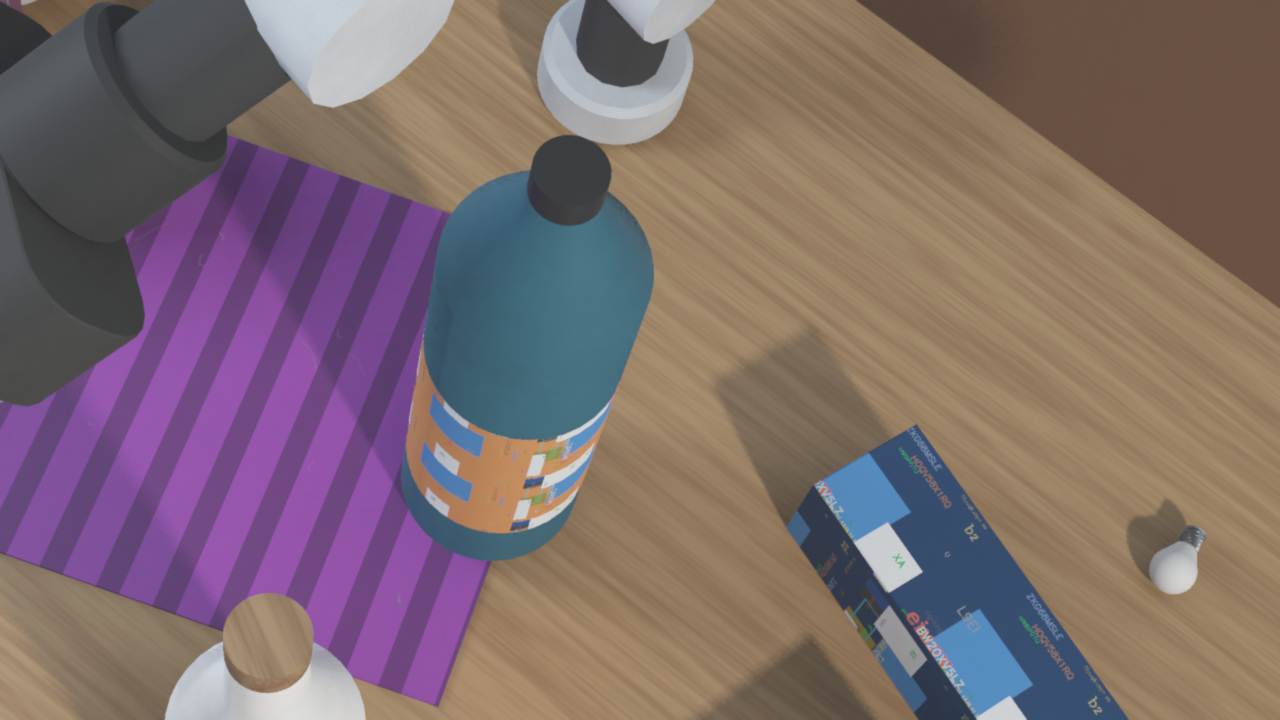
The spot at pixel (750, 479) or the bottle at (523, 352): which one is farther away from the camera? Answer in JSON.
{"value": "spot at pixel (750, 479)"}

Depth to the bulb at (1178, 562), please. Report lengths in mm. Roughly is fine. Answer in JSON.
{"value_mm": 1120}

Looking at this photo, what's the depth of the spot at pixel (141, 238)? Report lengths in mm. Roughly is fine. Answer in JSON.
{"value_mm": 1127}

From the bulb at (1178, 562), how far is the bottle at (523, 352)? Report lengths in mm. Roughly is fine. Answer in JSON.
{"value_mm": 415}

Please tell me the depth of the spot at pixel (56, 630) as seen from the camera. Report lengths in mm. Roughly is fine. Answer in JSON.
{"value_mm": 1040}

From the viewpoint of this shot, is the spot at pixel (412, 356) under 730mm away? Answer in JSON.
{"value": false}

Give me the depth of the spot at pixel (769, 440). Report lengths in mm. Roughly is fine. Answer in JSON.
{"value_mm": 1139}

